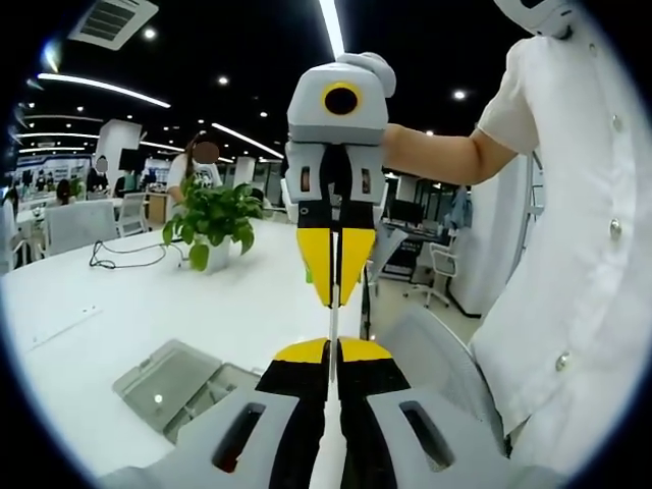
(1) Point column 414, row 299 farther than point column 282, row 276 by, in feet? Round it.
Solution: 6 feet farther.
(2) Point column 170, row 149 farther than point column 443, row 236 by, in feet? Round it.
Solution: 4 feet farther.
(3) Point column 384, row 291 farther than point column 327, row 227 by, in feet? Round it.
Solution: 8 feet farther.
(4) What's the depth to point column 472, row 193, in feet? Round it.
Solution: Close to 8 feet.
(5) Roughly how far is point column 414, row 299 from point column 472, row 193 in the actual scene, in feet? Round it.
Solution: Approximately 5 feet.
